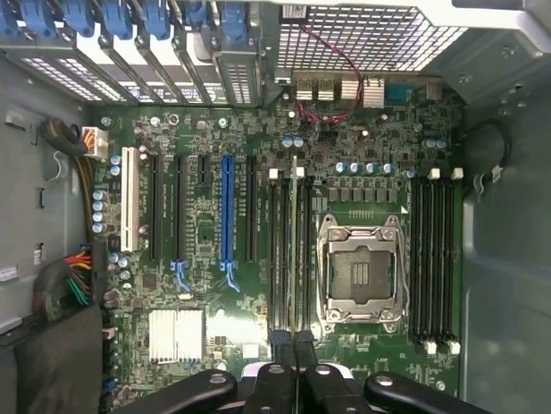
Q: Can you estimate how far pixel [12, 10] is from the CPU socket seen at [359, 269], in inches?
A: 11.4 in
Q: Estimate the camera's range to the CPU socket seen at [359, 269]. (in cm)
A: 30.4 cm
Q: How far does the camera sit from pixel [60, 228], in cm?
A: 26.4 cm
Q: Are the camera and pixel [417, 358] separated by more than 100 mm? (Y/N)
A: Y
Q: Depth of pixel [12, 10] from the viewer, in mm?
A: 184 mm
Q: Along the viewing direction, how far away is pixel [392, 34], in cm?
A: 21.4 cm
